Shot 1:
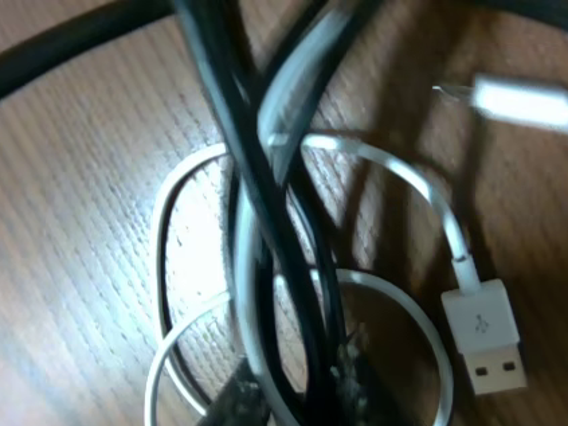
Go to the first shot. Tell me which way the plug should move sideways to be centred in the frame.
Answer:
left
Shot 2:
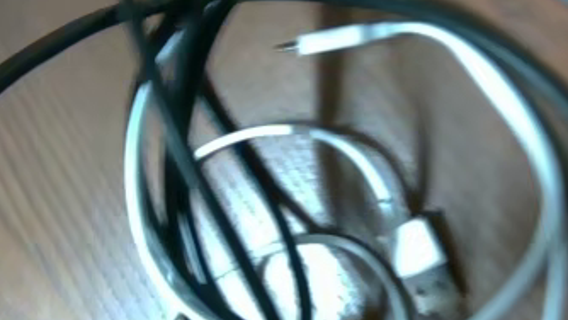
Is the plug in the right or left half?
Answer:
right
